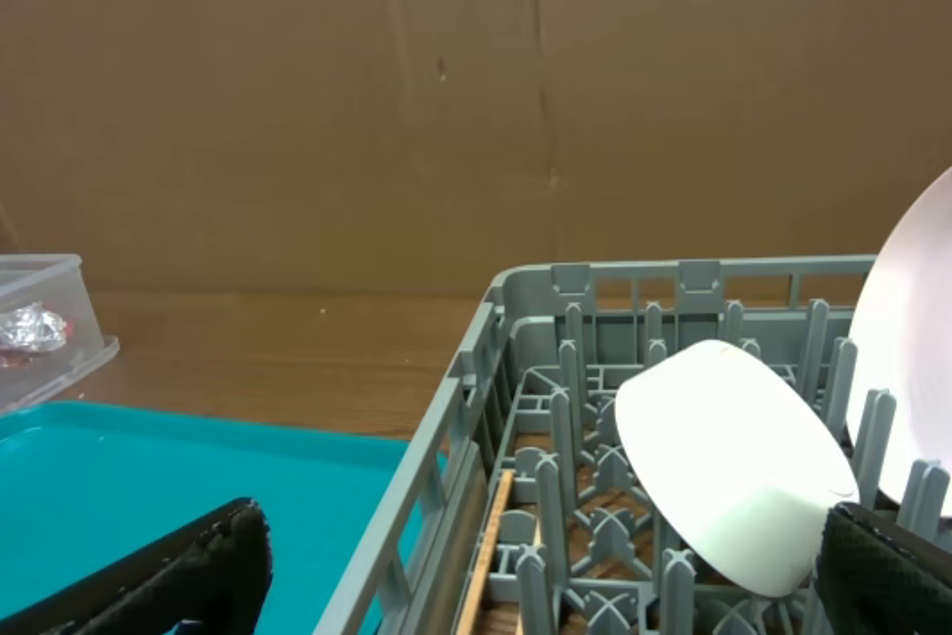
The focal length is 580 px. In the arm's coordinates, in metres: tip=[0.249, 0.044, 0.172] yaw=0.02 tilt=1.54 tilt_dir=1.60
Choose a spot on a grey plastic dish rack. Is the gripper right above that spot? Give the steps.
Grey plastic dish rack: pixel (645, 609)
Where the gripper would land: below the image
Offset right in the image ≈ 0.034 m
Offset up in the image ≈ 0.111 m
Image right, in the arm's axes = (cos(yaw), sin(yaw)) = (cos(0.02), sin(0.02)) = (1.000, 0.020)
Image up, in the arm's axes = (-sin(yaw), cos(yaw)) = (-0.020, 1.000)
Move = offset right · image right + offset up · image up = 0.034 · (1.000, 0.020) + 0.111 · (-0.020, 1.000) = (0.032, 0.112) m
Goal = tip + move = (0.249, 0.044) + (0.032, 0.112) = (0.281, 0.156) m
Distance to move = √(0.032² + 0.112²) = 0.116 m
Lined up (within 0.02 m)? 0.116 ≥ 0.02, so no
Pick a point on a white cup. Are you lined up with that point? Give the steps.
White cup: pixel (739, 464)
Where the gripper would land: below the image
Offset right in the image ≈ 0.069 m
Offset up in the image ≈ 0.105 m
Image right, in the arm's axes = (cos(yaw), sin(yaw)) = (cos(0.02), sin(0.02)) = (1.000, 0.020)
Image up, in the arm's axes = (-sin(yaw), cos(yaw)) = (-0.020, 1.000)
Move = offset right · image right + offset up · image up = 0.069 · (1.000, 0.020) + 0.105 · (-0.020, 1.000) = (0.067, 0.106) m
Goal = tip + move = (0.249, 0.044) + (0.067, 0.106) = (0.316, 0.150) m
Distance to move = √(0.067² + 0.106²) = 0.125 m
Lined up (within 0.02 m)? 0.125 ≥ 0.02, so no
